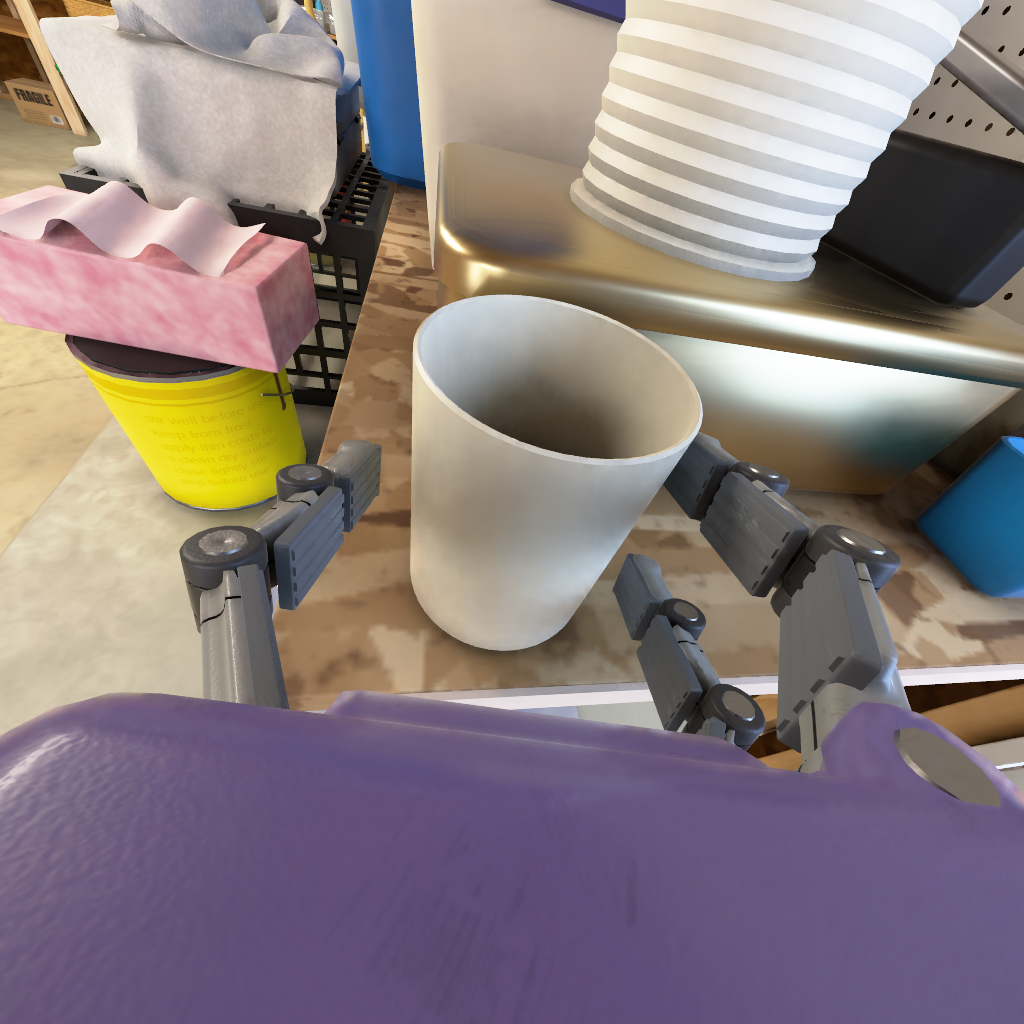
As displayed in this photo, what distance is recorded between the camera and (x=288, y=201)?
1.688 feet

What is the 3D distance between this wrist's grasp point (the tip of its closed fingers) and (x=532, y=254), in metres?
0.10

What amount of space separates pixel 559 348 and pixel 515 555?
0.266ft

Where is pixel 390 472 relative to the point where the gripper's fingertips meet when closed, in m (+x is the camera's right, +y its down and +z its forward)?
(-0.067, -0.020, 0.075)

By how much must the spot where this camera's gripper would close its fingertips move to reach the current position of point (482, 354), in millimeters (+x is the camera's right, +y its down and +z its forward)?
(-12, -54, -4)

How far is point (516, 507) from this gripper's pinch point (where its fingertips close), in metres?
0.05

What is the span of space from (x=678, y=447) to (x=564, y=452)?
8.5 centimetres

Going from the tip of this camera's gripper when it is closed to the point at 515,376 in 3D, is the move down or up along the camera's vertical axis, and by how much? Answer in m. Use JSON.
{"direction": "up", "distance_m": 0.051}

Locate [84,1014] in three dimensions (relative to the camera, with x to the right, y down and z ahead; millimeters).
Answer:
(-17, 21, 17)

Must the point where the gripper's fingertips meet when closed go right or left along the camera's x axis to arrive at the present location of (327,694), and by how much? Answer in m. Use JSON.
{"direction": "left", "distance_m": 0.068}

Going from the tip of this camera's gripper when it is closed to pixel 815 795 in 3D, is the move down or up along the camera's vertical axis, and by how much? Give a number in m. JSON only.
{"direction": "down", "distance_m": 0.024}

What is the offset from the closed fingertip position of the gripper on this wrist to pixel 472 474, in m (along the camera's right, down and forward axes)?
(-0.011, -0.008, -0.050)

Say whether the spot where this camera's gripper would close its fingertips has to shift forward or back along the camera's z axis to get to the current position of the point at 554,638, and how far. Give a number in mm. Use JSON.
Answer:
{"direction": "forward", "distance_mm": 31}

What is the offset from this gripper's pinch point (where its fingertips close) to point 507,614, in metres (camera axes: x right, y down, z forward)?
(-0.003, 0.036, -0.007)

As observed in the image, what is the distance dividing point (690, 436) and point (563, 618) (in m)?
0.09

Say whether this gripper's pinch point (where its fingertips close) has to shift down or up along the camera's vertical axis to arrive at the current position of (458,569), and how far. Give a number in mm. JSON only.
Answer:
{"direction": "down", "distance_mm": 19}

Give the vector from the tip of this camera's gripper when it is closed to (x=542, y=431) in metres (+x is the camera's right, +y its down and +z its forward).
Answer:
(0.012, -0.033, 0.029)

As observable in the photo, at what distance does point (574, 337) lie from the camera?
0.472ft

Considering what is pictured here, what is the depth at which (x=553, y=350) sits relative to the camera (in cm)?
14.9

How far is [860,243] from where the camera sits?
0.26 metres
